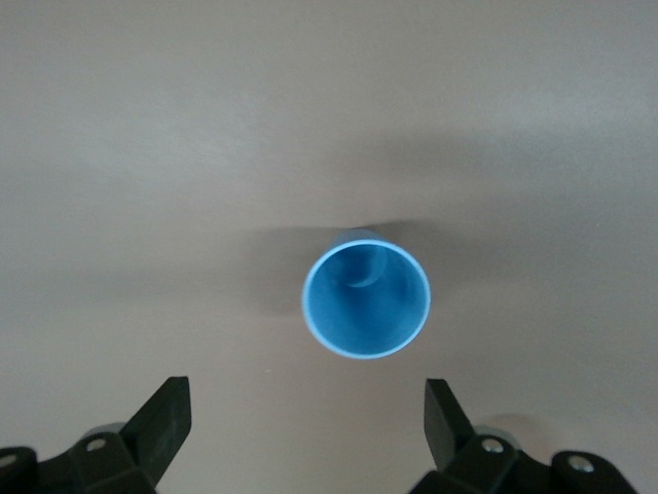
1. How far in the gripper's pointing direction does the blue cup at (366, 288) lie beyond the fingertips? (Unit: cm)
Around 20.2 cm.
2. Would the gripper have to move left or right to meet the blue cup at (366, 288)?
Right.
